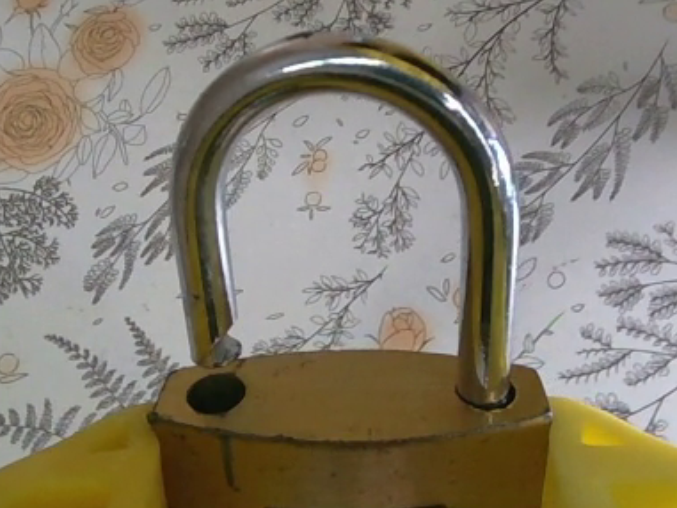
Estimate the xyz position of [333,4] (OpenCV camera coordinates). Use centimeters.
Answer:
(-0.2, -9.8, 26.5)

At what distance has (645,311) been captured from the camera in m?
0.239

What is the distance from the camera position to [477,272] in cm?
7.9

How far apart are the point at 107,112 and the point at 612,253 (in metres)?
0.192

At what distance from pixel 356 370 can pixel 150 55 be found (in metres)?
0.211

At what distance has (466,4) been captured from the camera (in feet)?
0.865

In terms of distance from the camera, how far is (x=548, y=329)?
0.239m

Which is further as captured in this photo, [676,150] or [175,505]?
[676,150]

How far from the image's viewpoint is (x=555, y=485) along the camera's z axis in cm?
7.3

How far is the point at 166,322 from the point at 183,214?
167 millimetres

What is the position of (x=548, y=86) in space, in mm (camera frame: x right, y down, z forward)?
(79, -63, 256)

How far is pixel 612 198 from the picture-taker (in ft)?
0.809

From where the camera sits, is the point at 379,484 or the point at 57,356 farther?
the point at 57,356

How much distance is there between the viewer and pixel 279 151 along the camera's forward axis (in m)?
0.255

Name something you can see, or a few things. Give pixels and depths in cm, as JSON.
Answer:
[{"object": "brass padlock", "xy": [361, 459], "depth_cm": 7.9}]

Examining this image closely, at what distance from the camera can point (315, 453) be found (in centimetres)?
7.9

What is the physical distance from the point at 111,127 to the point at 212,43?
0.050m
